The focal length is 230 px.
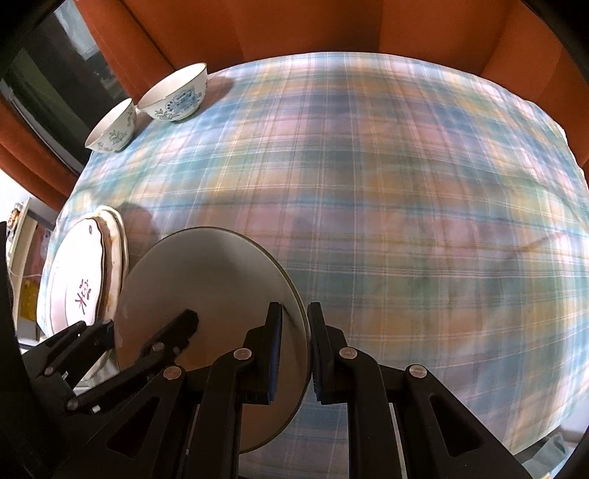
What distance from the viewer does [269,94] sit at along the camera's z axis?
270 millimetres

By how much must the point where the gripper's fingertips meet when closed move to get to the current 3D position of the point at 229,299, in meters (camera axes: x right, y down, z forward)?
(-0.039, -0.009, 0.001)

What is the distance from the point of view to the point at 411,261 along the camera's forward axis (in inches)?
6.29

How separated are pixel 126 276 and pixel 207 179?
13.1 centimetres

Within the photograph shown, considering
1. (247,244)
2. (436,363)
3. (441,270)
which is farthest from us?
(441,270)

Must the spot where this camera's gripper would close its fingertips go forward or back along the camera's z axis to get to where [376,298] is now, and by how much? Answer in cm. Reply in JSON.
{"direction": "forward", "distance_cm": 2.7}

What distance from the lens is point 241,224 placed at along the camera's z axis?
197 millimetres

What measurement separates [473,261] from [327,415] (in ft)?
0.559

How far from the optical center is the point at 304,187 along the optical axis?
19.9cm

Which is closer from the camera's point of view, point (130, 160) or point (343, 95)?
point (343, 95)

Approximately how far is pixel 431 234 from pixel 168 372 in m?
0.197

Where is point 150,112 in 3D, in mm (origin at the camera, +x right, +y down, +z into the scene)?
(-204, -200, 230)

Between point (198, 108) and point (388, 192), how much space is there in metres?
0.319

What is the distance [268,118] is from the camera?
24.7 cm

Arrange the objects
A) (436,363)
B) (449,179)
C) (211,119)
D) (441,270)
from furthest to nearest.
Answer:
(211,119) → (449,179) → (441,270) → (436,363)

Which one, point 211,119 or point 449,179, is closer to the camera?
point 449,179

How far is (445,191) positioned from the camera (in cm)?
17.4

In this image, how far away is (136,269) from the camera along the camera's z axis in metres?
0.116

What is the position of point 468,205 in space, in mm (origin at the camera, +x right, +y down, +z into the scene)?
(167, -45, 165)

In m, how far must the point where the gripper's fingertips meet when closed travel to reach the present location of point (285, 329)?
0.028

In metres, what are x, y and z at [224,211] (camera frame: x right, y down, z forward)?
(-0.064, -0.039, 0.205)

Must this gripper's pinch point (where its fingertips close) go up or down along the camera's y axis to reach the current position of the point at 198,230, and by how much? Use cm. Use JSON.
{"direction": "up", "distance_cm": 4.9}

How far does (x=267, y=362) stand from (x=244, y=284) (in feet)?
0.184

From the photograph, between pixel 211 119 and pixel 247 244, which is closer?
pixel 247 244

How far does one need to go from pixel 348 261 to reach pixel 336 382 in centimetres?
11.2

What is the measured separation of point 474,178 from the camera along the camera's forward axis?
173mm

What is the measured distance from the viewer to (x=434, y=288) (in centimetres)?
14.9
